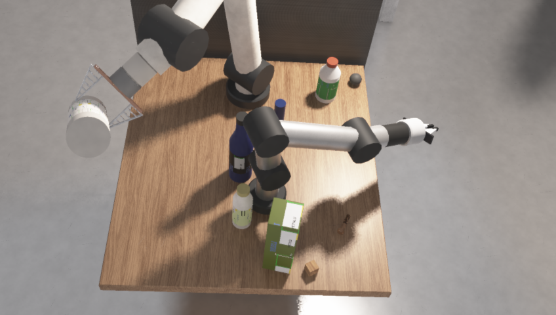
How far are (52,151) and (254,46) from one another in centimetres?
141.3

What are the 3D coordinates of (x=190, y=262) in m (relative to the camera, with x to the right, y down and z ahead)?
(-0.205, 0.245, 1.400)

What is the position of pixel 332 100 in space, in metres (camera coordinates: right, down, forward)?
(0.158, -0.164, 1.726)

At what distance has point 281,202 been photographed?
126.8 centimetres

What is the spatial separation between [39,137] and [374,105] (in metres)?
1.531

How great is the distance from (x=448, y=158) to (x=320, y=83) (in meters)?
1.239

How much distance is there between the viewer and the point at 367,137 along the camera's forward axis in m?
1.380

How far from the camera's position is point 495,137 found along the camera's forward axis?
2801 millimetres

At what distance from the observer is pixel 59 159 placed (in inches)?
100.15

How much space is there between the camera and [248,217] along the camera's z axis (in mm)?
1429

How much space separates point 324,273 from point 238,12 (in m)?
0.644

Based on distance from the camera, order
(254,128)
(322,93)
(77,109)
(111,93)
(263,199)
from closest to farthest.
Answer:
(77,109) < (254,128) < (263,199) < (322,93) < (111,93)

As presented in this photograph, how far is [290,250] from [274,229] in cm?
8.7

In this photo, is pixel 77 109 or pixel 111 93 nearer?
pixel 77 109

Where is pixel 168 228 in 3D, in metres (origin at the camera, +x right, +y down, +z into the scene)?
(-0.267, 0.171, 1.448)

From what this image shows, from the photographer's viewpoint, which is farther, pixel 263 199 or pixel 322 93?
pixel 322 93

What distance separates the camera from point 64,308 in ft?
7.108

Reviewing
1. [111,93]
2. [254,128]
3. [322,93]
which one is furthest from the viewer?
[111,93]

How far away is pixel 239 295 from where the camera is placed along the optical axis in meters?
2.247

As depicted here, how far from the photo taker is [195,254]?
55.58 inches

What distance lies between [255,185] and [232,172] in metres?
0.069

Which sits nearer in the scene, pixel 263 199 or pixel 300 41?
pixel 263 199

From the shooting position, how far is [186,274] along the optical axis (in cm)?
138.1
